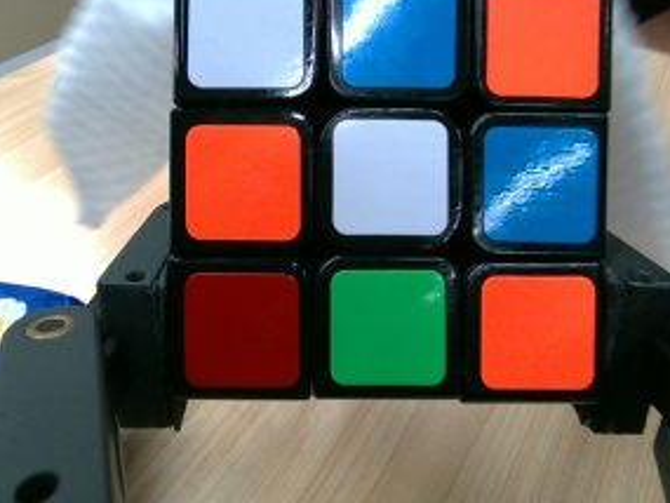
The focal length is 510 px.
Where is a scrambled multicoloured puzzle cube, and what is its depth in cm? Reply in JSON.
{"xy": [389, 121], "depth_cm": 6.8}
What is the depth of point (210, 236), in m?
0.071
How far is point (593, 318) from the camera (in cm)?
6.9
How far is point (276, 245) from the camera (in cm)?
7.1
